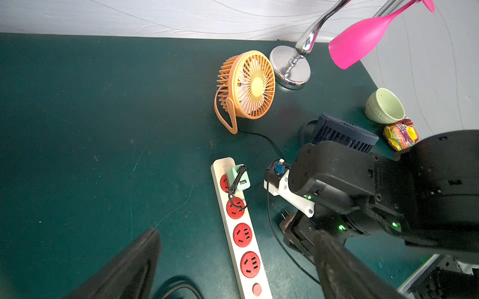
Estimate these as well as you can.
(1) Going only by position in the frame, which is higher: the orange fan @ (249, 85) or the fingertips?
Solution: The orange fan @ (249, 85).
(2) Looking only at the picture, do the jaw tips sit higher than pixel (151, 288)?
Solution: Yes.
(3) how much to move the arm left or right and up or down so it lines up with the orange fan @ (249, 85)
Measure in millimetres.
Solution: 24mm right, 36mm up.
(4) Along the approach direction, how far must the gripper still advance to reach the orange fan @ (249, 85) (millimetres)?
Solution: 288mm.
